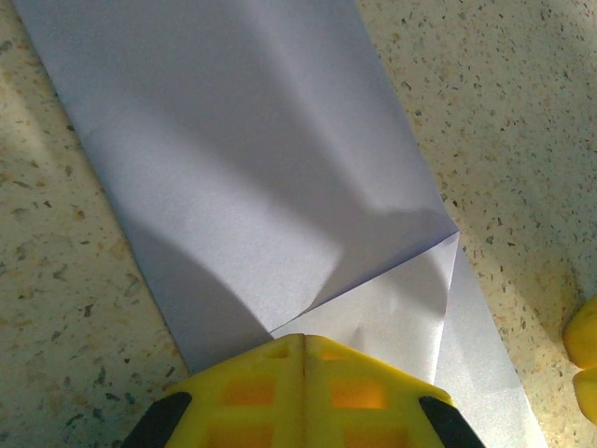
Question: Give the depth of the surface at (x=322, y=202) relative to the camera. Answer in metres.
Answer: 0.107 metres

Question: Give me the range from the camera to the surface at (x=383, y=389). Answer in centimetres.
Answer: 6.8 centimetres

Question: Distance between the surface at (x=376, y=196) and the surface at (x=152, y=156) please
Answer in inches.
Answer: 2.6 inches

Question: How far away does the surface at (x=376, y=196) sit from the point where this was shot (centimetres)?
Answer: 11.7 centimetres

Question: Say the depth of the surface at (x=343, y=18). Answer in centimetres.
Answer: 12.3 centimetres

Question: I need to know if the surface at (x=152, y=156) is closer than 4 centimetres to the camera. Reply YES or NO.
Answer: NO

